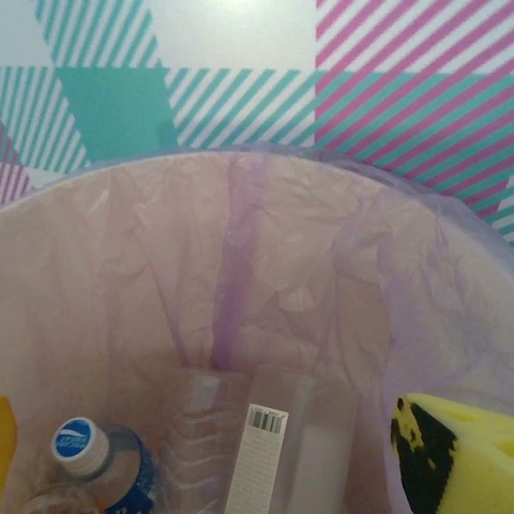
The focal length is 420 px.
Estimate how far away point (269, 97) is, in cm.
21.6
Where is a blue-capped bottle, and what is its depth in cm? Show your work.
Pixel: (88, 462)
Edges: (86, 487), (139, 437)
Apparent size = √((139 − 86)² + (487 − 437)²) = 73 px
True size ≈ 4.8 cm
Depth = focal length × true size / apparent size = 420 × 4.8 / 73 = 27.6 cm
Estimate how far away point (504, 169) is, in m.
0.18
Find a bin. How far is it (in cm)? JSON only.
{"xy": [126, 269], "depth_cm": 28.1}
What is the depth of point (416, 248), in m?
0.17
